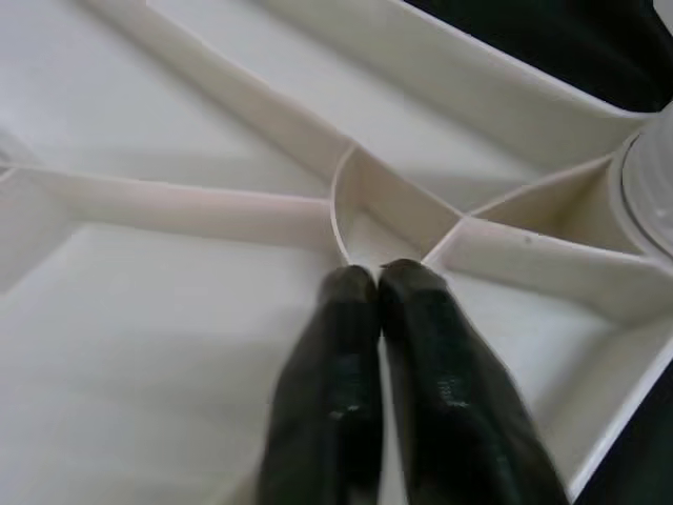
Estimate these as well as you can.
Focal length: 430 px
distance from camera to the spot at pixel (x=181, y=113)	16 cm
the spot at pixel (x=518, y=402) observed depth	7 cm
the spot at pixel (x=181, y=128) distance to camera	16 cm
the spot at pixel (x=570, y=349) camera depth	12 cm
